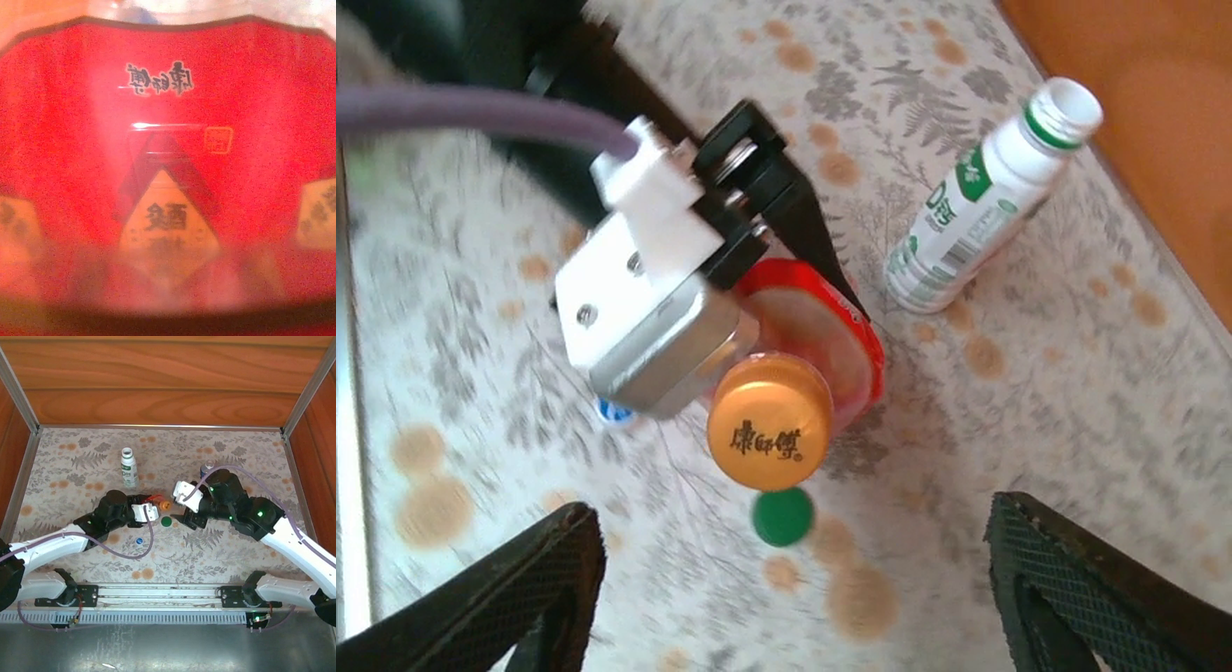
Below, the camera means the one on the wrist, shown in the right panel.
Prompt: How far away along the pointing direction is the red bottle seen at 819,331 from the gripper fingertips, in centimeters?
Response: Roughly 7.7 cm ahead of the tips.

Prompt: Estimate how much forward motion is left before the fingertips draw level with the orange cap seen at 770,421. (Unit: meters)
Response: 0.034 m from the fingertips.

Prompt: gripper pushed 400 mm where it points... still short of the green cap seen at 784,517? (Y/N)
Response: N

